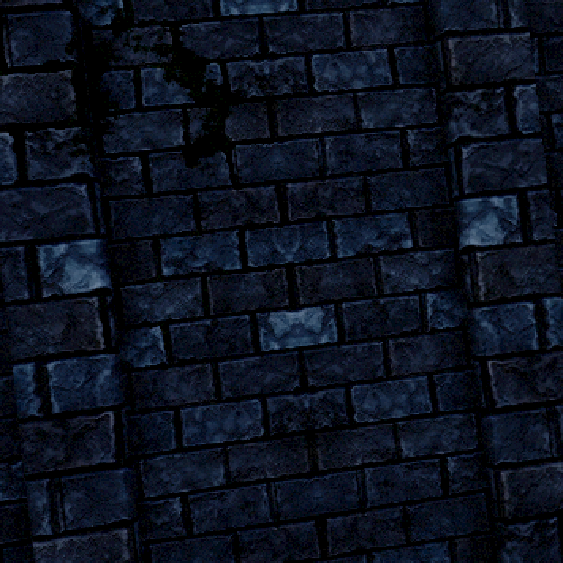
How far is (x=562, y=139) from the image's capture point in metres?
2.35

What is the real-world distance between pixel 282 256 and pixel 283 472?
0.95 m

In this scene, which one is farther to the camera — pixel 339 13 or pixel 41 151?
pixel 339 13

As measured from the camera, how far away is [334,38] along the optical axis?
2311 millimetres

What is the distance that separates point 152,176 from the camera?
2245 mm

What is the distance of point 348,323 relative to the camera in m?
2.26

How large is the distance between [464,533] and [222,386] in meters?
1.29

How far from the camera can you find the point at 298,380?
2.24m

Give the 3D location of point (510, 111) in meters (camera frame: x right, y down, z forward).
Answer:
(1.03, -0.76, 2.27)

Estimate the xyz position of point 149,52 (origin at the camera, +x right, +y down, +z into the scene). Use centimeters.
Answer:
(-58, -100, 227)

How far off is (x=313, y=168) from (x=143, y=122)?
78 centimetres

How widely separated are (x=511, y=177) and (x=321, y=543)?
1.84m

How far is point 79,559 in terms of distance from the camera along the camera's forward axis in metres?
2.10

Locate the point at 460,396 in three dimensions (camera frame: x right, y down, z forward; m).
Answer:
(0.82, 0.53, 2.28)

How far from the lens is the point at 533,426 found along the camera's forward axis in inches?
87.4

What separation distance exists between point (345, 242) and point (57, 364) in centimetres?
134

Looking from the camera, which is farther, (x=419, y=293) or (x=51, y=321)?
(x=419, y=293)

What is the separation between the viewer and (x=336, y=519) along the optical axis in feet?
7.30

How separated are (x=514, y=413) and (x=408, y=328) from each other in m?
0.60

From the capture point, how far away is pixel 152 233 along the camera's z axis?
2.24 meters

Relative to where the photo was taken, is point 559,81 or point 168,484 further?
point 559,81
